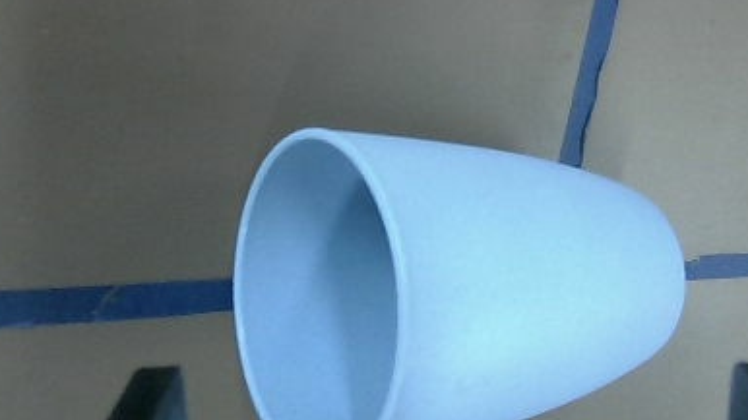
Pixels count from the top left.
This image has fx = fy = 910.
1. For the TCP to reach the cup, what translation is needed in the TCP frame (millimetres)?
Left 3 mm, up 9 mm and forward 26 mm.
